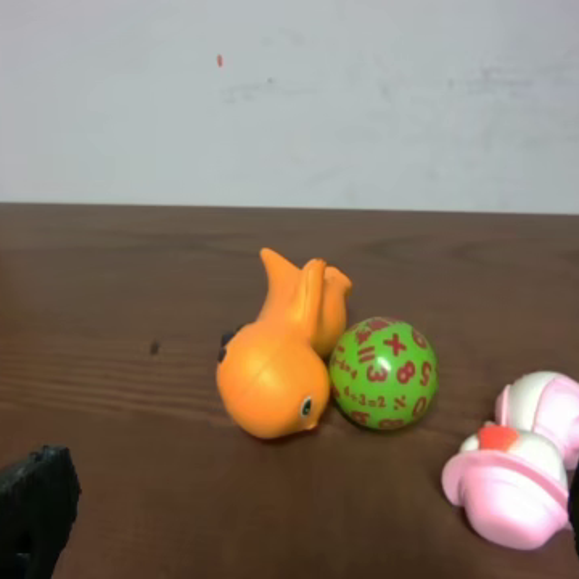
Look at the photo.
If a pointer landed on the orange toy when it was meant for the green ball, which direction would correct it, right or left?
Right
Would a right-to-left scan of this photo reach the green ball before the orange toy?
Yes
